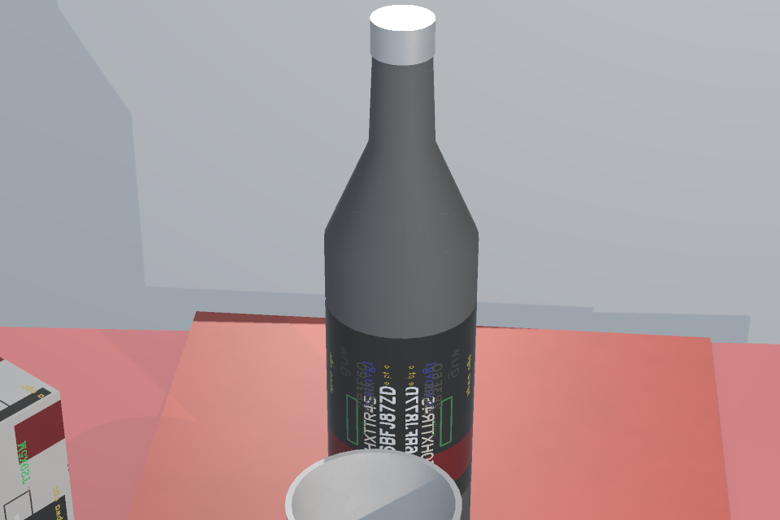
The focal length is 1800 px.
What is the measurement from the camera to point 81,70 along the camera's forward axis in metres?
1.321

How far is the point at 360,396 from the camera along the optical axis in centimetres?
89.3

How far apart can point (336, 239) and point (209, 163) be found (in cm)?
50.9

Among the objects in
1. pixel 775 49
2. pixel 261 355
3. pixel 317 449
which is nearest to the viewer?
pixel 317 449

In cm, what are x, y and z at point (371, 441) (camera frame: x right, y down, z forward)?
(-0.9, 9.1, 90.4)

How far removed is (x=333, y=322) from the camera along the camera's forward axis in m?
0.888

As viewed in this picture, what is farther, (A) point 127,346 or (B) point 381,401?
(A) point 127,346

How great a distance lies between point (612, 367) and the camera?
1.112m

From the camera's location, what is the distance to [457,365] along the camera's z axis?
89.1 centimetres

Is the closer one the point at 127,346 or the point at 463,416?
the point at 463,416

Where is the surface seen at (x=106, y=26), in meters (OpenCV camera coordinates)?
(-0.206, -0.169, 1.303)

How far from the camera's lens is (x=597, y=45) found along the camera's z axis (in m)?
1.296

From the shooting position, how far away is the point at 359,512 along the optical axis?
87.5 cm

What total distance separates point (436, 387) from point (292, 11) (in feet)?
1.569

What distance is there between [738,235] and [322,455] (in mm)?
474

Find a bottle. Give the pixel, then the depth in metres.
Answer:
[402,272], 0.850 metres

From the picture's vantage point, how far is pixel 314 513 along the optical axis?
858 millimetres

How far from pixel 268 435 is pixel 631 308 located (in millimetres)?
448
